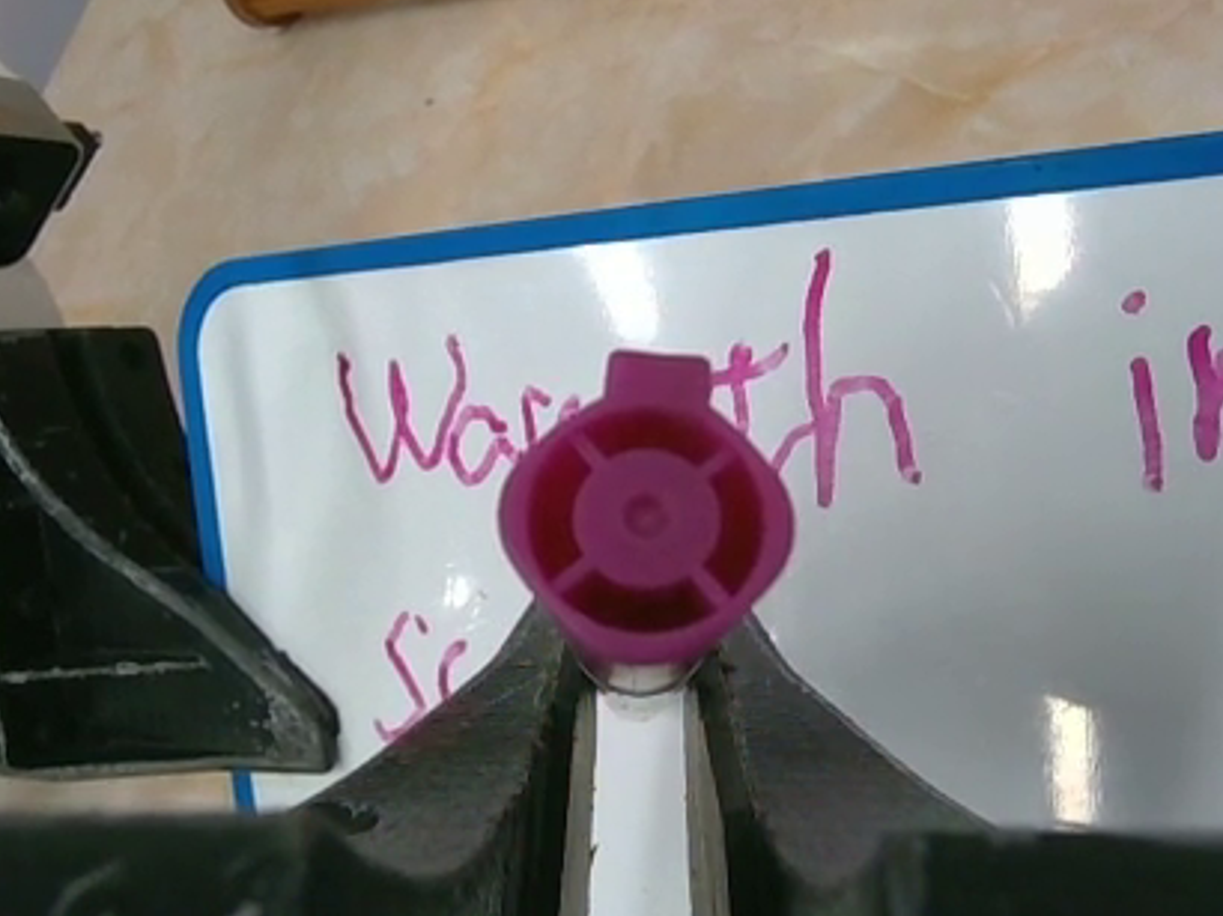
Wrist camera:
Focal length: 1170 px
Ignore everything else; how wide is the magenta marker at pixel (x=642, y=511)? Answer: I'd say 1.8 centimeters.
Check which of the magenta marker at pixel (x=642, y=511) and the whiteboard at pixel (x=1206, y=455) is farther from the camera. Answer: The whiteboard is further.
